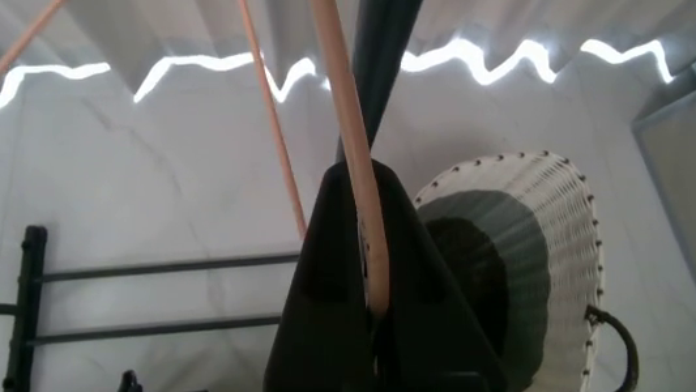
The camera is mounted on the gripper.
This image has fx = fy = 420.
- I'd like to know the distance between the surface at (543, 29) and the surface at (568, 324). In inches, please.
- 31.6 inches
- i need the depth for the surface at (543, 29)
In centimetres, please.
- 113.2 centimetres
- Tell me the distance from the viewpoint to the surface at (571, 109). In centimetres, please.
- 122.6 centimetres
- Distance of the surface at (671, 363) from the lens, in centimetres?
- 106.2 centimetres
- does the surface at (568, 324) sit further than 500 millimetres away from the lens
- yes
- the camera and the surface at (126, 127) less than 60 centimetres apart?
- no
